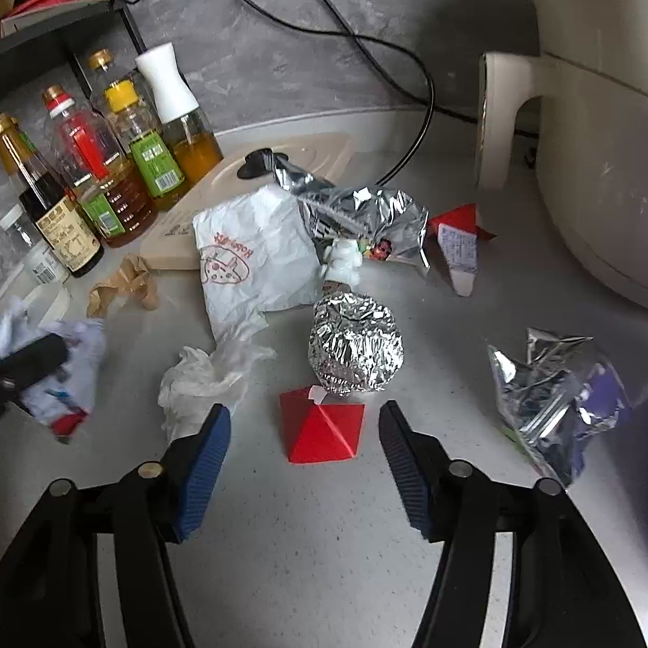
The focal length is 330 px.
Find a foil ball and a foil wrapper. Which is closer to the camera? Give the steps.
Foil ball: at (356, 347), depth: about 14.4 cm
Foil wrapper: at (557, 400), depth: about 8.7 cm
Depths: 8.7 < 14.4
Answer: foil wrapper
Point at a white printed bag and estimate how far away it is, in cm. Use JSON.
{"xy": [251, 257], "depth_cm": 20.8}
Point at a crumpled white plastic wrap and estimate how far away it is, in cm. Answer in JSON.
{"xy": [208, 379], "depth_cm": 17.7}
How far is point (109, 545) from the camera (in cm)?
13.2
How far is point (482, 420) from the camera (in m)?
0.13
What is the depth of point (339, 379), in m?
0.15
